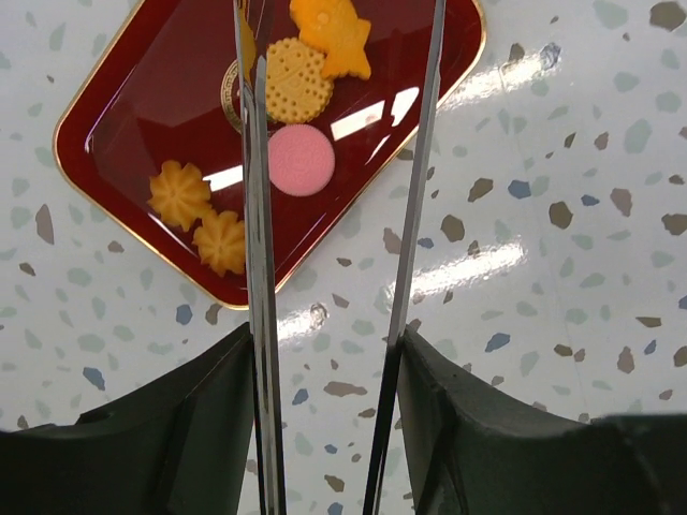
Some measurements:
Relative to the gripper in the camera image, which side does the orange flower-shaped cookie at (x=220, y=236) leave unoccupied, left or right?
1: right
2: left
1
From which side should air be blown at the orange flower-shaped cookie at (x=220, y=236) to move it toward the photo's middle, left or right?
1: left
2: right
1
